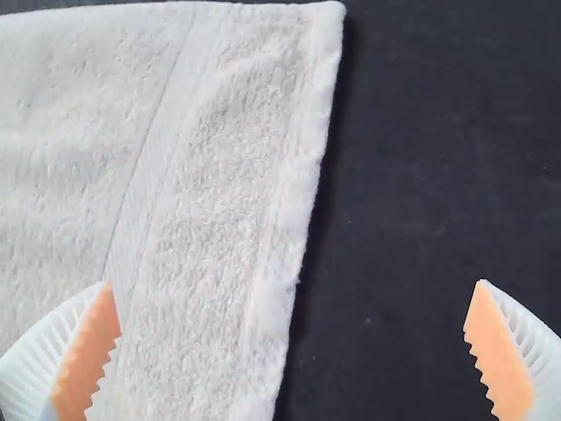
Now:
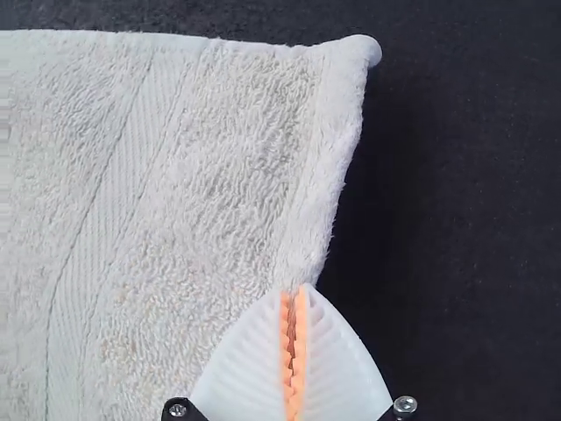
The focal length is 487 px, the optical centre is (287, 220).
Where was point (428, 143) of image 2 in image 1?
[354, 55]
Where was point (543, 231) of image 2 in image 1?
[441, 102]
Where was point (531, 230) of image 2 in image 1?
[431, 101]
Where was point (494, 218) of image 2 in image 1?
[403, 95]
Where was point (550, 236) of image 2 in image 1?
[447, 105]
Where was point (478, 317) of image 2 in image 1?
[399, 154]
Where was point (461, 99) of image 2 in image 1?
[375, 30]
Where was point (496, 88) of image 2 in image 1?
[400, 22]
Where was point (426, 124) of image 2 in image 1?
[352, 45]
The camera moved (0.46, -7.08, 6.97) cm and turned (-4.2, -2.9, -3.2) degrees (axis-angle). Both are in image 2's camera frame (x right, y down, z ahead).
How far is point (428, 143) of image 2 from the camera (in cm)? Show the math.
Match in image 1: (354, 55)
Lens distortion: too large to triangulate
Estimated depth ≈ 14.7 cm
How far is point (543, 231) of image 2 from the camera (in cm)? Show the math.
Match in image 1: (441, 102)
Lens distortion: too large to triangulate
Estimated depth ≈ 13.5 cm
